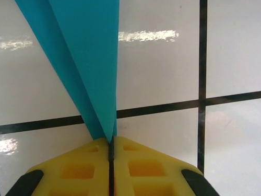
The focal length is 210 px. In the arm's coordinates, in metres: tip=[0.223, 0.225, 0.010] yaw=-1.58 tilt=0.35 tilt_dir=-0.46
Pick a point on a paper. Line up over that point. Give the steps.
Paper: pixel (81, 7)
Spot straight below the gripper: (110, 145)
Error right in the image ~ -0.011 m
Error up in the image ~ 0.060 m
Image right, in the arm's axes = (cos(yaw), sin(yaw)) = (cos(-1.58), sin(-1.58)) = (-0.009, -1.000)
Image up, in the arm's axes = (-sin(yaw), cos(yaw)) = (1.000, -0.009)
Move = error right * image right + error up * image up = -0.011 * (-0.009, -1.000) + 0.060 * (1.000, -0.009) = (0.060, 0.010) m
Goal = tip + move = (0.223, 0.225) + (0.060, 0.010) = (0.283, 0.235) m
Distance to move = sqrt(0.060**2 + 0.010**2) = 0.061 m
Lined up before moving (within 0.02 m)? 0.061 >= 0.02, so no
